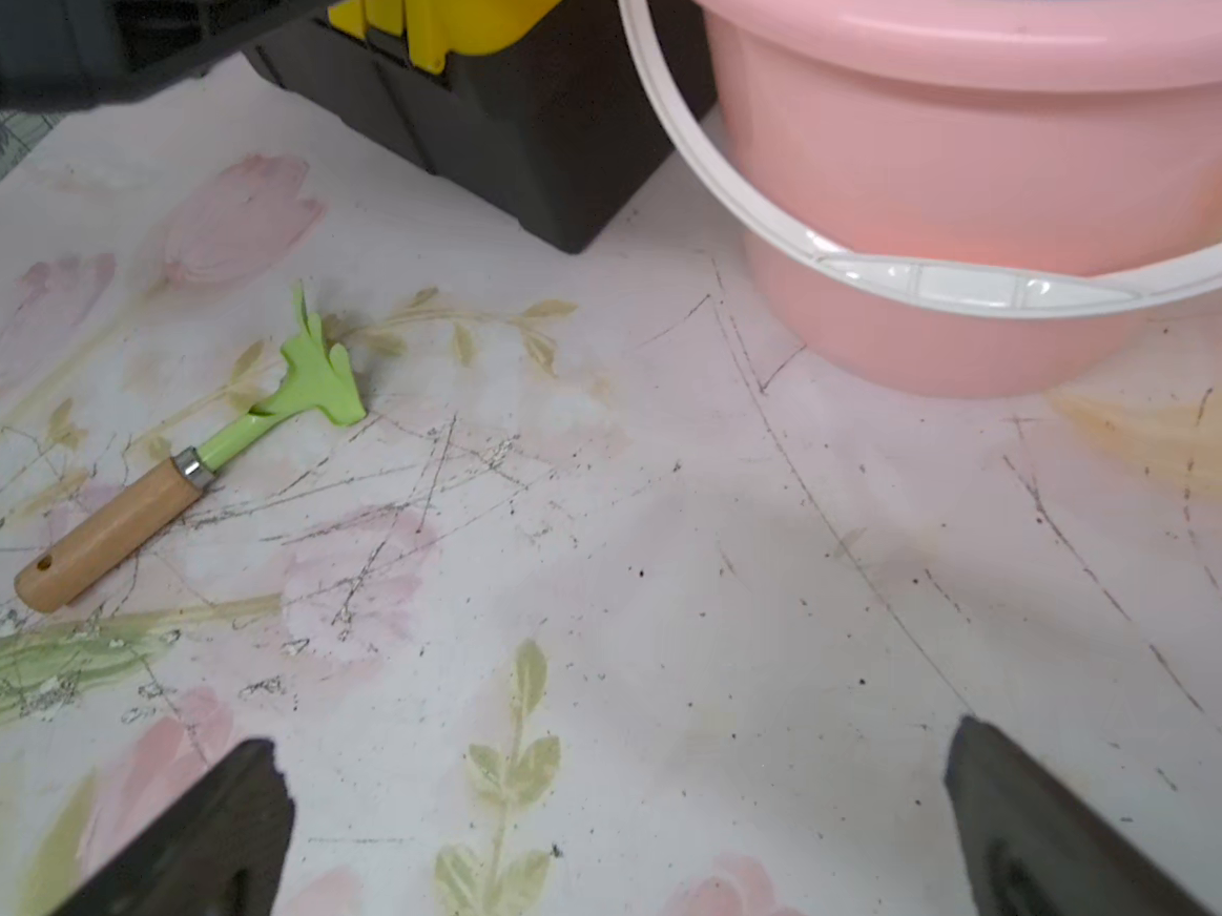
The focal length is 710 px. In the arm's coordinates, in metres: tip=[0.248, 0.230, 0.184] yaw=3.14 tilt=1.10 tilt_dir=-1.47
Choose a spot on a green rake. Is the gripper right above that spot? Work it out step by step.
Green rake: pixel (308, 377)
Where the gripper would land: (714, 859)
Gap right in the image: about -0.189 m
Gap up in the image: about 0.192 m
Image right, in the arm's axes = (cos(yaw), sin(yaw)) = (cos(3.14), sin(3.14)) = (-1.000, 0.002)
Image up, in the arm's axes = (-sin(yaw), cos(yaw)) = (-0.002, -1.000)
Move = gap right * image right + gap up * image up = -0.189 * (-1.000, 0.002) + 0.192 * (-0.002, -1.000) = (0.189, -0.192) m
Goal = tip + move = (0.248, 0.230) + (0.189, -0.192) = (0.437, 0.038) m
Length of the move = sqrt(0.189^2 + (-0.192)^2) = 0.269 m
Lined up (within 0.02 m)? 0.269 >= 0.02, so no
